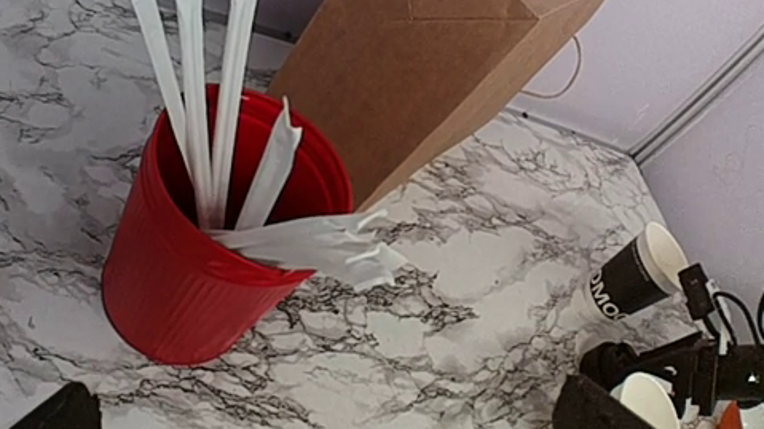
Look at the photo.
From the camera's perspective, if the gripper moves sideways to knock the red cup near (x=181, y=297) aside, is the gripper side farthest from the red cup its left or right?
right
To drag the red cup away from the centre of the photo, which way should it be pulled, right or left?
left
